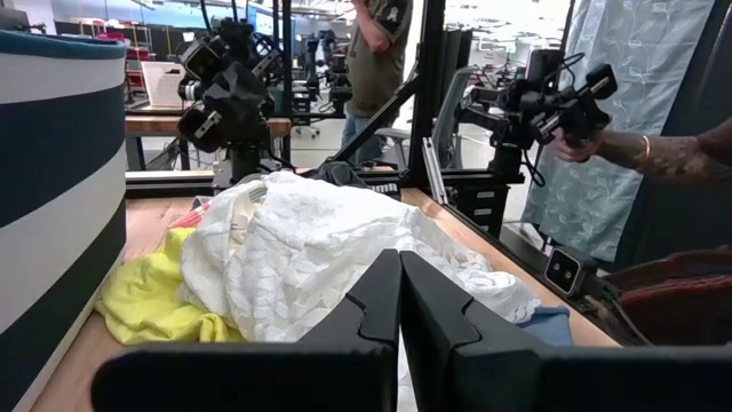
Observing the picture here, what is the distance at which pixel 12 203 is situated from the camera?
0.23 meters

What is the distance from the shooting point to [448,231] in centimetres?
66.0

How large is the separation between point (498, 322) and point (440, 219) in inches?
25.82

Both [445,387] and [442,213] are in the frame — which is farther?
[442,213]

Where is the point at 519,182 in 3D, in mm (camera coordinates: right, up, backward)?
(419, 78, -1026)

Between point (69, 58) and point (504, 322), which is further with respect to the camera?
point (69, 58)

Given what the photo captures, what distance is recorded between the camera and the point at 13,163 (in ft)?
0.74

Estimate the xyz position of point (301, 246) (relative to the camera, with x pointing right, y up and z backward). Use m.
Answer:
(-0.060, -0.032, -0.330)

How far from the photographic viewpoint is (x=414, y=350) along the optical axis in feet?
0.28

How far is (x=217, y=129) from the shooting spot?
552mm

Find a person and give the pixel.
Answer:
[383,46]

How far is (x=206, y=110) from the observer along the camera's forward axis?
1.764 feet

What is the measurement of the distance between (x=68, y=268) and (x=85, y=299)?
62mm

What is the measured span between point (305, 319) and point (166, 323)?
14.5 centimetres

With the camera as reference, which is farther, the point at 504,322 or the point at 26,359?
the point at 26,359

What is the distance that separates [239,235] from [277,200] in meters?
0.05

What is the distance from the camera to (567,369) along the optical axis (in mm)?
34

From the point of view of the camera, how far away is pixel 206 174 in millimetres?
814
